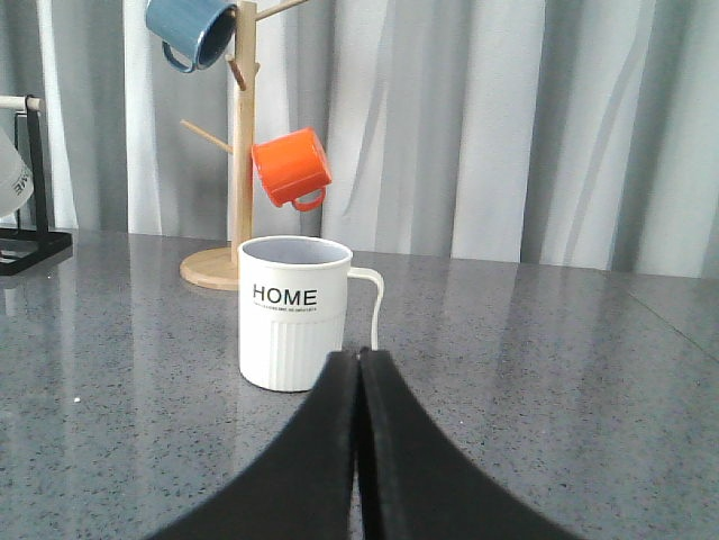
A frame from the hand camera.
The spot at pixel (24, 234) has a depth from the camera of 27.0in.
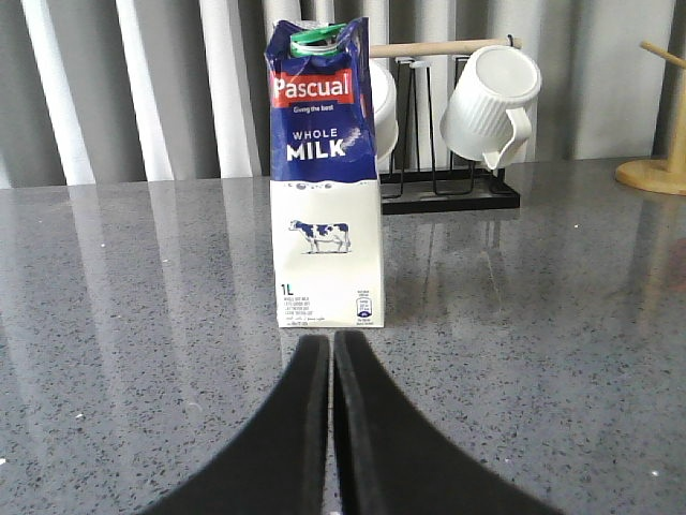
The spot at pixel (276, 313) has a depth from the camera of 15.3in.
